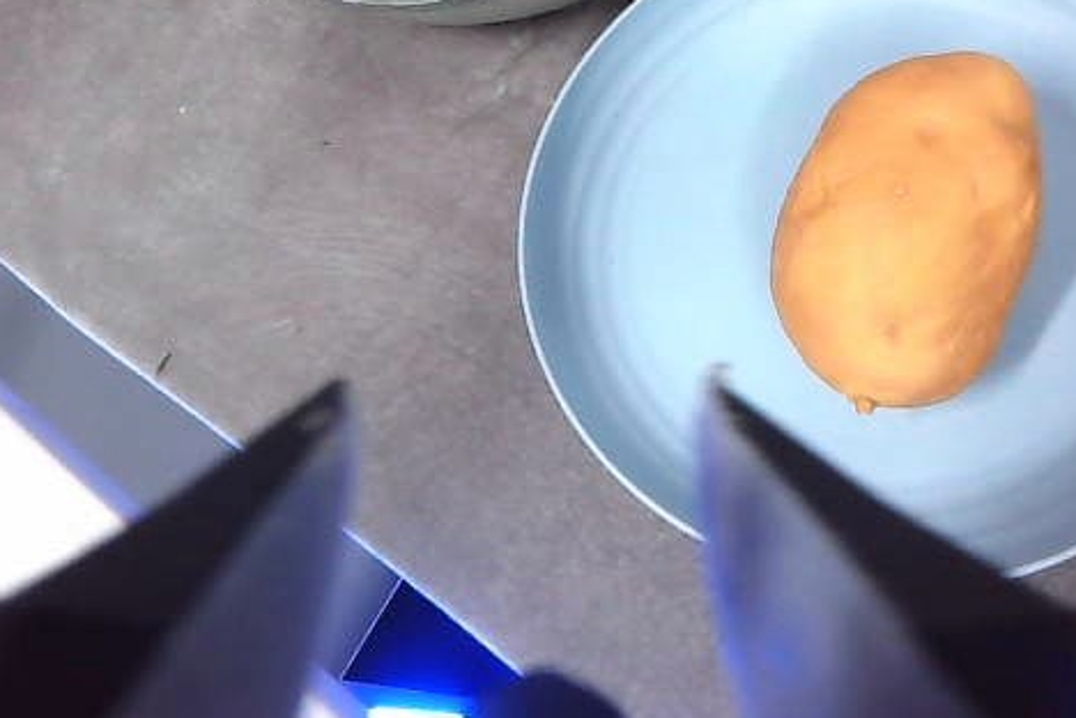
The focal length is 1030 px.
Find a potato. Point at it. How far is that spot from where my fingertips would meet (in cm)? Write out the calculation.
Where the fingertips would meet: at (525, 406), depth ≈ 13.4 cm
Potato: at (907, 228), depth ≈ 24.4 cm
Ahead = object depth − fingertip depth = 24.4 − 13.4 = 11.0 cm
Right of the fingertips ≈ 9.0 cm
Down from the fingertips ≈ -2.1 cm
Straight-line distance = √(ahead² + right² + down²) = √(11.0² + 9.0² + (-2.1)²) = 14.4 cm
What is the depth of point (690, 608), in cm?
29.0
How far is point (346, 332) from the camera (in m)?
0.363
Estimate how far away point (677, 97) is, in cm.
34.0
